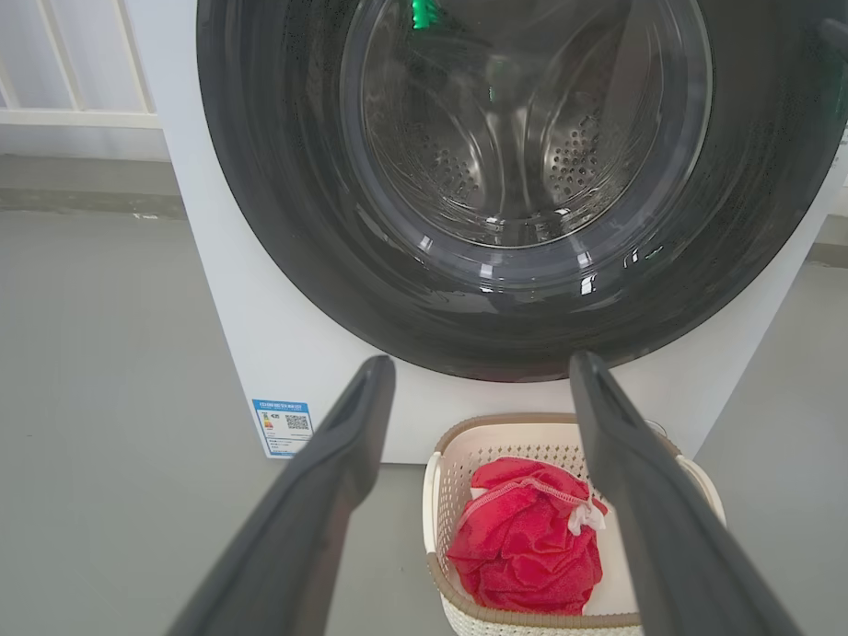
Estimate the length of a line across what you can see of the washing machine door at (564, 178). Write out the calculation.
True size ~ 46.0 cm
Endpoints: (226, 178), (823, 178)
Size in pixels = 823 - 226 = 597 px
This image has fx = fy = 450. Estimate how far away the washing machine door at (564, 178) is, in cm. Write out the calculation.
Depth = focal length * true size / size in pixels = 450 * 46.0 / 597 = 34.7 cm
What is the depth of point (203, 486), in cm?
57.7
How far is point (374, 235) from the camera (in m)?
0.408
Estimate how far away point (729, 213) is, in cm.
36.7
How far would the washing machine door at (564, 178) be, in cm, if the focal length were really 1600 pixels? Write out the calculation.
Depth = focal length * true size / size in pixels = 1600 * 46.0 / 597 = 123.3 cm
